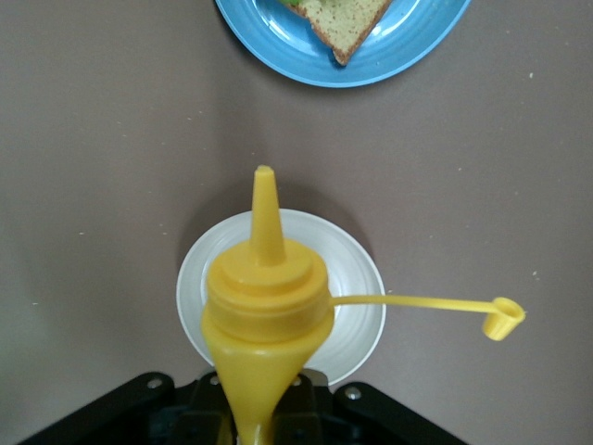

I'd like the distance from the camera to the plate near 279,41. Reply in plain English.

Looks like 28.2 centimetres.

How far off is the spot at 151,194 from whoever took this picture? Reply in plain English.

The camera is 34.4 centimetres from the spot at 151,194.

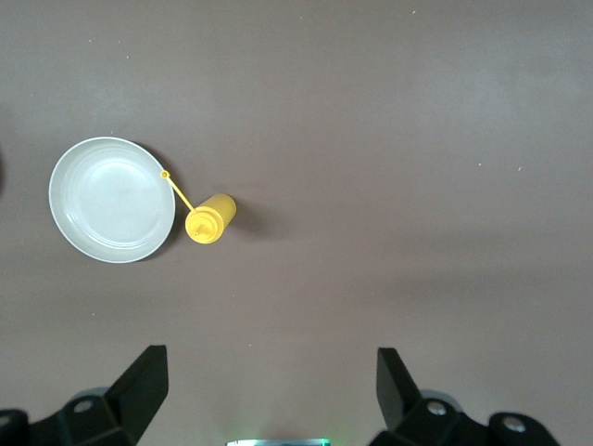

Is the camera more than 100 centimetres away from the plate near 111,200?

No

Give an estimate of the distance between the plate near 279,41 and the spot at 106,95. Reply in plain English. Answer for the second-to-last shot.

approx 16.4 centimetres

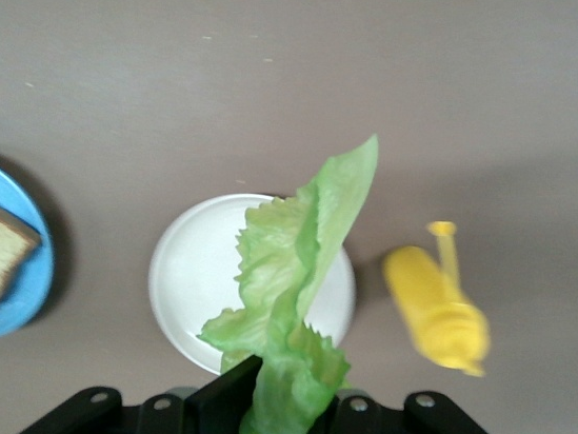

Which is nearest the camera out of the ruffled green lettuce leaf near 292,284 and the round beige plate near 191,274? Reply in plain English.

That would be the ruffled green lettuce leaf.

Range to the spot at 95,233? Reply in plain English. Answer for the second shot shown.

Maybe 58.6 centimetres.

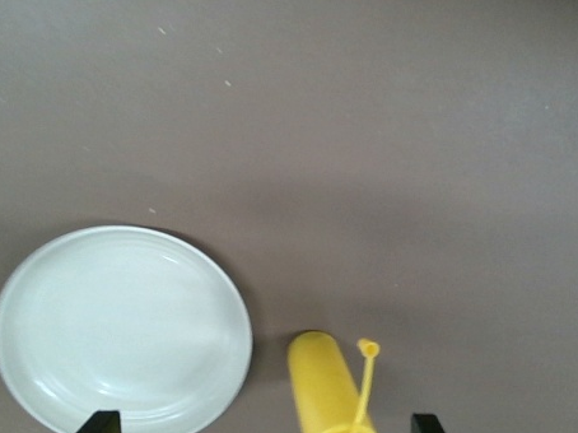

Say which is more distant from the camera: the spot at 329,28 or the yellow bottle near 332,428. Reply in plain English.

That would be the spot at 329,28.

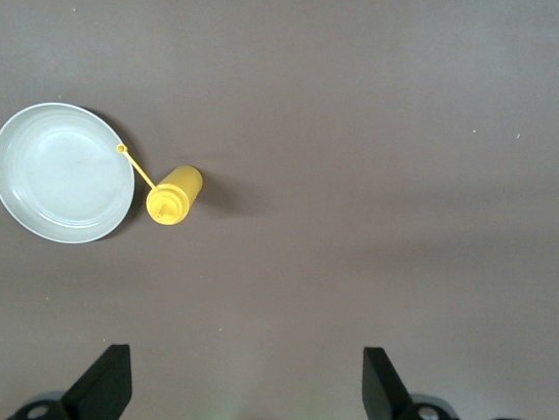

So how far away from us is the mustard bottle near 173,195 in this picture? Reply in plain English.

It's roughly 43.3 centimetres from the lens.

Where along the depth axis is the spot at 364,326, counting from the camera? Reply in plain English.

The spot at 364,326 sits about 64.5 centimetres away.

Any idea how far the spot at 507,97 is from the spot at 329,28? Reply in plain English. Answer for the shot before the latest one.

About 16.2 centimetres, straight-line.

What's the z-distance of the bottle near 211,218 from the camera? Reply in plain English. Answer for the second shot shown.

Around 43.9 centimetres.

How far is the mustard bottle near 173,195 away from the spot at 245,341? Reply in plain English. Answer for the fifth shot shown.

Straight line: 32.2 centimetres.

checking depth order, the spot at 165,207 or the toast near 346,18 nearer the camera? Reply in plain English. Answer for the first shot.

The toast near 346,18 is closer.

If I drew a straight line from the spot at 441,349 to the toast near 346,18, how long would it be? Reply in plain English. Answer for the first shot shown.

It comes to 31.9 centimetres.

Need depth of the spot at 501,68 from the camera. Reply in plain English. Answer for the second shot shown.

54.0 centimetres or so.

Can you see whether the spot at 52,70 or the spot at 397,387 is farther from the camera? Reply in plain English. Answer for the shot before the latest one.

The spot at 397,387, by depth.

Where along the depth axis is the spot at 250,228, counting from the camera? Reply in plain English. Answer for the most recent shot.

The spot at 250,228 sits about 59.7 centimetres away.

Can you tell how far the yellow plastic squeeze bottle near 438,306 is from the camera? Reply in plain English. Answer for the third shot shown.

Somewhere near 27.5 centimetres.

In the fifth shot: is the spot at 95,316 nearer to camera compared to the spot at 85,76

No

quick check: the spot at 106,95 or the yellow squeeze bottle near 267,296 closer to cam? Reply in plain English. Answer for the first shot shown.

Should be the yellow squeeze bottle near 267,296.

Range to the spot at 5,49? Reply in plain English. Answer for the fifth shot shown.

Looks like 52.8 centimetres.

